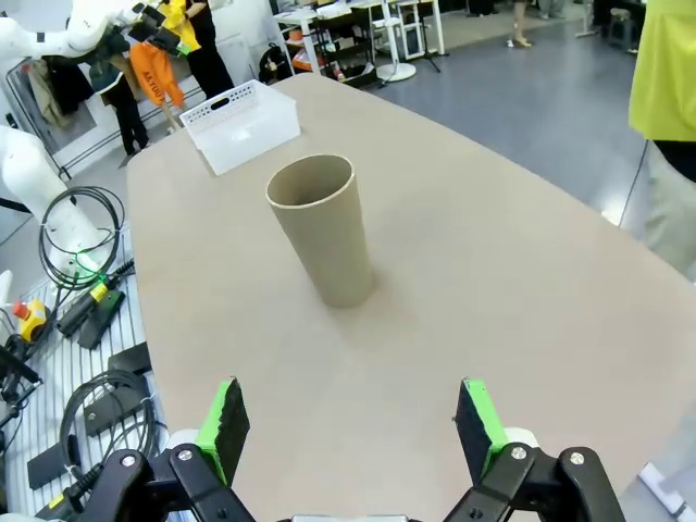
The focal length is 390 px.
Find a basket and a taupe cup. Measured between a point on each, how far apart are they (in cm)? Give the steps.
Basket: pixel (257, 125), depth ≈ 70.5 cm
Taupe cup: pixel (322, 220), depth ≈ 34.6 cm
Difference in the image plane ≈ 28.2 cm
Depth difference = 70.5 − 34.6 = 35.9 cm
Total distance = √(difference in the image plane² + depth difference²) = √(28.2² + 35.9²) = 45.7 cm
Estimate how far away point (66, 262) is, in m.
0.777
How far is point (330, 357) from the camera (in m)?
0.407
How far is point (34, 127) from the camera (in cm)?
274.1
